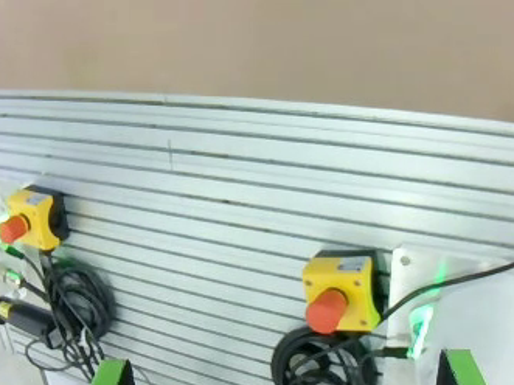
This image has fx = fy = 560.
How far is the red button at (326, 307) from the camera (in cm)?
59.6
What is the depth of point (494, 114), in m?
0.385
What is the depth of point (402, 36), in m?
0.392
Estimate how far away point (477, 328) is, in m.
0.513
